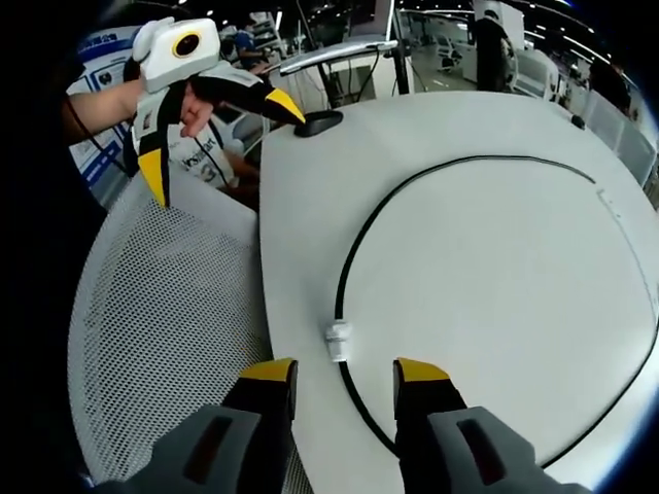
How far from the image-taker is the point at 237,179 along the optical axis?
687 millimetres

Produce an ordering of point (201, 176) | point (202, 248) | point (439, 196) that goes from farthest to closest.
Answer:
point (201, 176) → point (439, 196) → point (202, 248)

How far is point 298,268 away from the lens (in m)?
0.215

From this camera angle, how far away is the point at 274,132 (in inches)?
16.61

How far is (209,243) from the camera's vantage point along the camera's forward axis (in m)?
0.211

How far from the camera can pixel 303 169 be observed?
30.7 centimetres

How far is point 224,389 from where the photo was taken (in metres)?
0.152

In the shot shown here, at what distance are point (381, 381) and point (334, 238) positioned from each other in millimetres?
144

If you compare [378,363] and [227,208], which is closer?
[378,363]

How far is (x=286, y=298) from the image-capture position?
19.9 centimetres

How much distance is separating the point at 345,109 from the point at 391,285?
1.373 feet

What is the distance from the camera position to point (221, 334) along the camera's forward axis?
18.0 cm

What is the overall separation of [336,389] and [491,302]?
149 millimetres

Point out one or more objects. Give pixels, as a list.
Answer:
- cable gland (337, 336)

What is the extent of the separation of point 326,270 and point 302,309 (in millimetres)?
44

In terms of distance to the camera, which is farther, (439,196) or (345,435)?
(439,196)

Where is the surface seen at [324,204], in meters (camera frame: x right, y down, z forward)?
(-0.015, -0.061, 0.255)

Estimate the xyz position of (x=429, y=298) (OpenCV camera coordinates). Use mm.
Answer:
(78, 36, 169)
